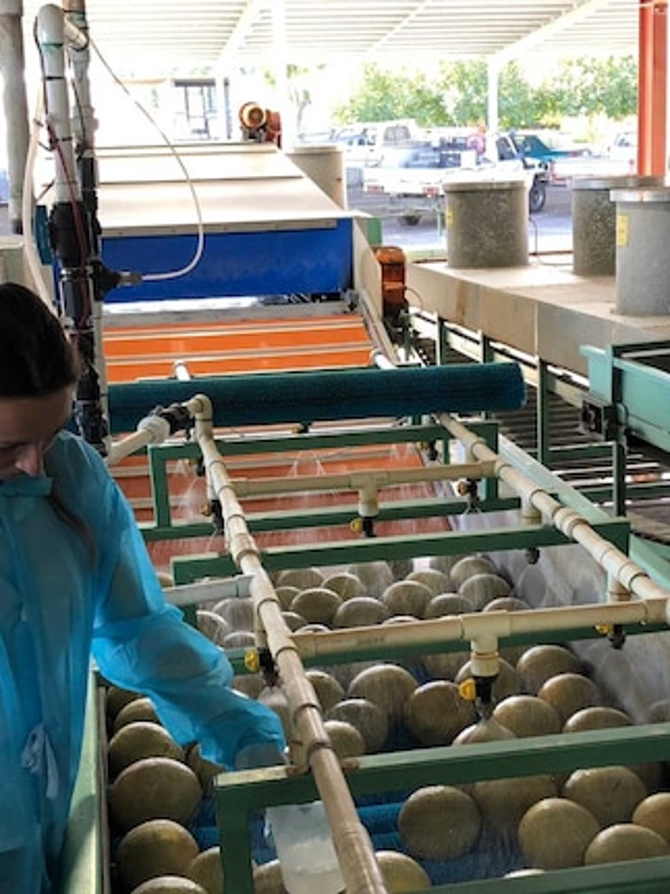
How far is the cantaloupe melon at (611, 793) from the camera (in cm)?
357.0
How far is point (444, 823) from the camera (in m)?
3.506
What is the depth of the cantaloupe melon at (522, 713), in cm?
396.9
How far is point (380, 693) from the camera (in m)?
4.242
